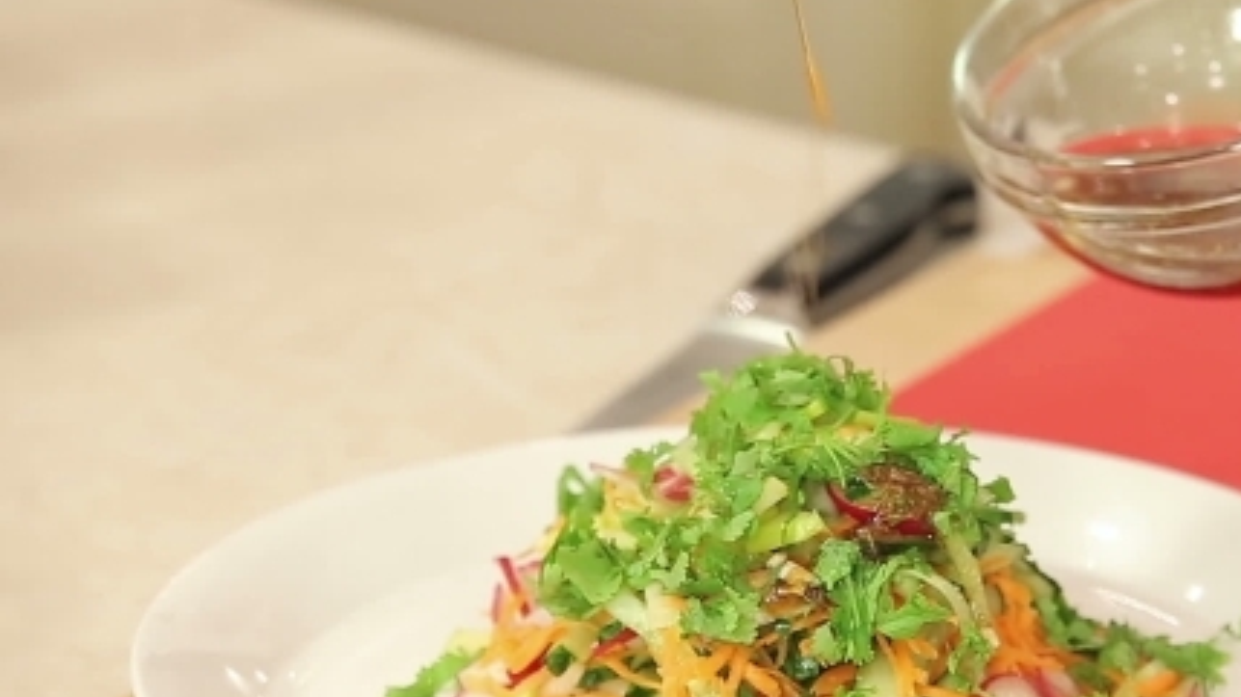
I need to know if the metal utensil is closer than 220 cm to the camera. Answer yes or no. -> yes
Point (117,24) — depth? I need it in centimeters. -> ~119.1 cm
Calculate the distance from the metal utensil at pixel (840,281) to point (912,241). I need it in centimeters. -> ~3.9 cm
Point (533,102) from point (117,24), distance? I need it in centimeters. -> ~16.5 cm
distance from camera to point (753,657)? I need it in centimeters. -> ~64.4 cm
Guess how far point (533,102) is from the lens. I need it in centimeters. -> ~111.5 cm
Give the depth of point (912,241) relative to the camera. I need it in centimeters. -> ~95.7 cm
